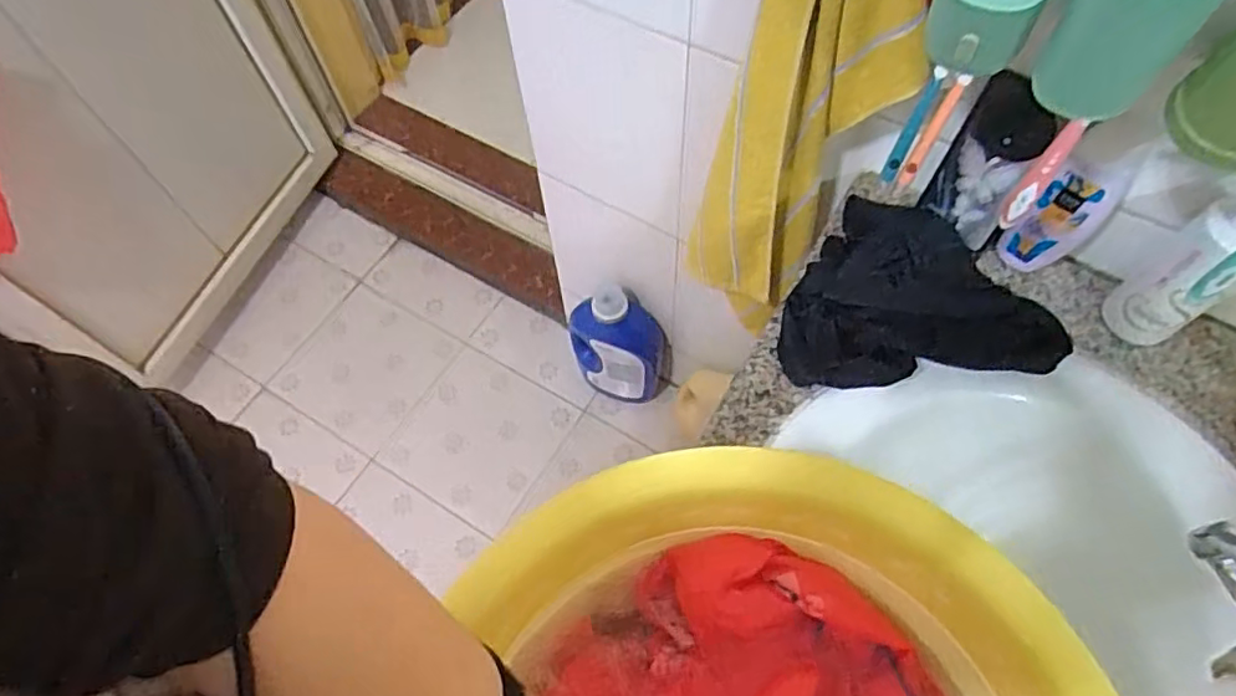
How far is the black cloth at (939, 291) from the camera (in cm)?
63.6
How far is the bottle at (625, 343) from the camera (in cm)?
131.3
